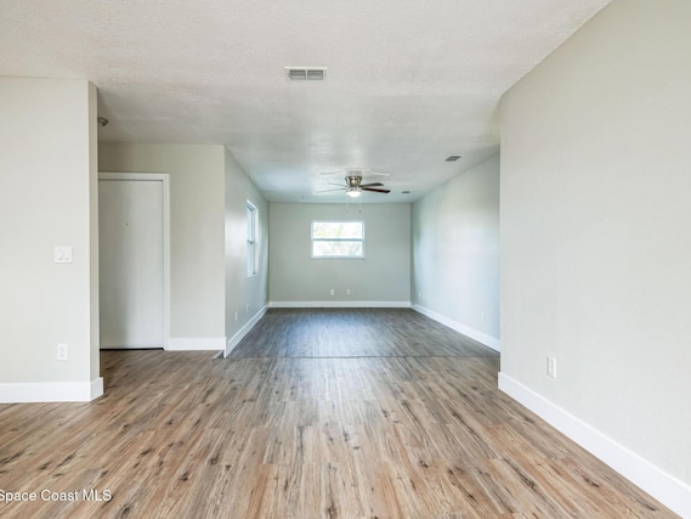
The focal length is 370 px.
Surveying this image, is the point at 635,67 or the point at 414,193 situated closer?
the point at 635,67

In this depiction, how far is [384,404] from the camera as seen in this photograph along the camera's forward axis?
2861 millimetres

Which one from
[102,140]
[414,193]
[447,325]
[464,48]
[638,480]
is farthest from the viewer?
[414,193]

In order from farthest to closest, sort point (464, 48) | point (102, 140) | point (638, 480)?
point (102, 140) > point (464, 48) > point (638, 480)

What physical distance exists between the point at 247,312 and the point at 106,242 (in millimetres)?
2266

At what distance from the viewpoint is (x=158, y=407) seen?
2737 millimetres

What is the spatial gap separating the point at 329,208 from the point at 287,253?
4.79ft

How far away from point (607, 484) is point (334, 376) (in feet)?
7.19

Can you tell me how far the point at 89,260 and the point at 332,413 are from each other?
2.17 metres

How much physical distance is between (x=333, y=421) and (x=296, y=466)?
601 millimetres

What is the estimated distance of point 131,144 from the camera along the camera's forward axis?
429 cm

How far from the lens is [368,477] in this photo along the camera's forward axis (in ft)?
6.17

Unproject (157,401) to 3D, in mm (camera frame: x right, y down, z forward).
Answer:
(-1459, 1098, 2856)

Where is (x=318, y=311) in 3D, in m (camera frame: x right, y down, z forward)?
(-0.59, 1.14, 8.17)

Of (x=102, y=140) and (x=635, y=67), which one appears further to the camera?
(x=102, y=140)

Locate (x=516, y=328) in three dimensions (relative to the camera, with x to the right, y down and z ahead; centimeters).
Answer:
(131, 53, 292)

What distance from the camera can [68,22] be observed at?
6.89 ft

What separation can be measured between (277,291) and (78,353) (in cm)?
600

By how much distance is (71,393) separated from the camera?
2.81 m

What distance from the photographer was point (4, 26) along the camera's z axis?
7.01 feet

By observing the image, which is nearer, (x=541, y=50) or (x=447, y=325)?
(x=541, y=50)

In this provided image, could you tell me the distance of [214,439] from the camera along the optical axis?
7.39 ft

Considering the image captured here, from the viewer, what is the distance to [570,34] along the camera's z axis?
2268 mm
